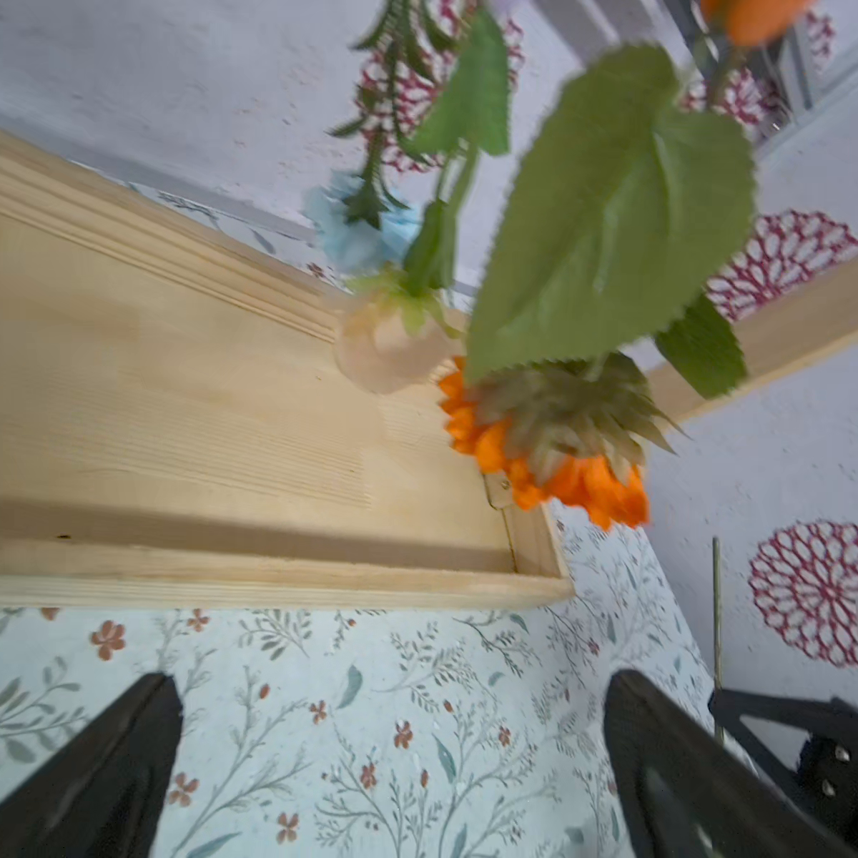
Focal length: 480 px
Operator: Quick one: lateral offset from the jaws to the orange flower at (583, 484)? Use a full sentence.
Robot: Lining my fingers up with the orange flower at (583, 484) takes a sideways move of 2.5 inches right.
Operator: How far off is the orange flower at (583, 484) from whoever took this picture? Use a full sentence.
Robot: The orange flower at (583, 484) lies at roughly 6.6 inches from the camera.
